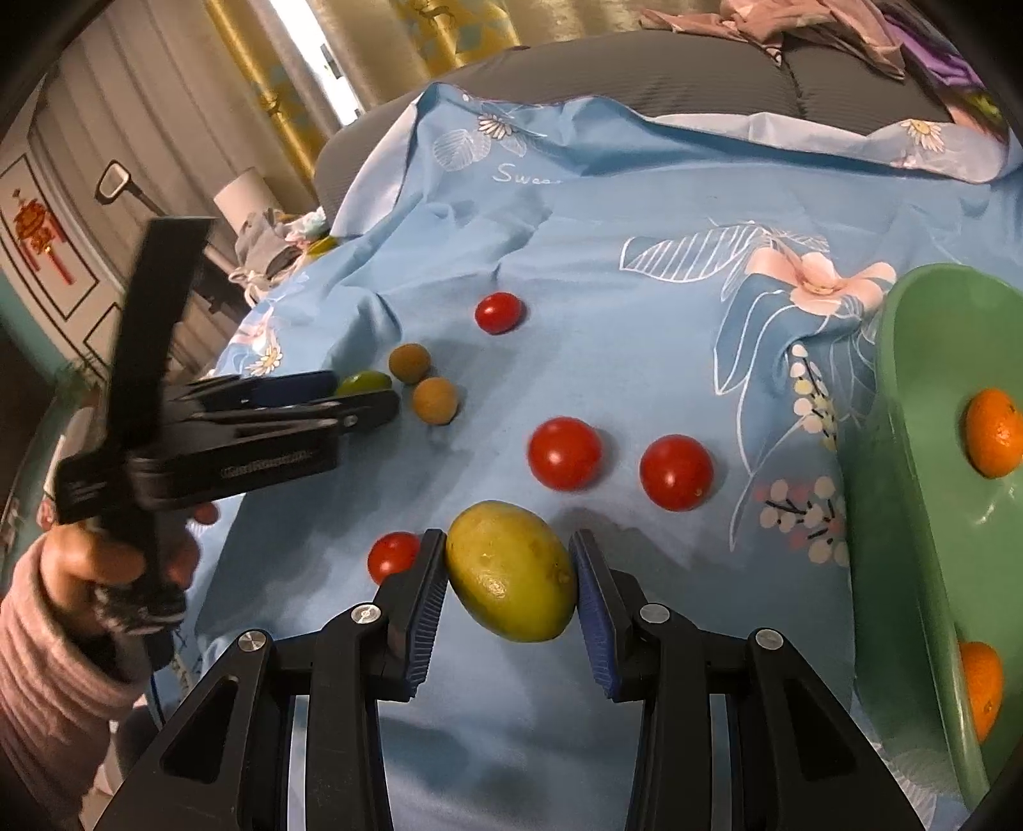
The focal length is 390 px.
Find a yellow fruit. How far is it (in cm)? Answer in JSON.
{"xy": [435, 399], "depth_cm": 20.7}
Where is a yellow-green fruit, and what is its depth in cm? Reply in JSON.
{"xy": [509, 566], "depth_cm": 9.6}
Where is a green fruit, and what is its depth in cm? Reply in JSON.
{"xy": [367, 379], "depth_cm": 23.0}
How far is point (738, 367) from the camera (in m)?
0.165
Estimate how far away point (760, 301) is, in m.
0.150
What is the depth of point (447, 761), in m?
0.107
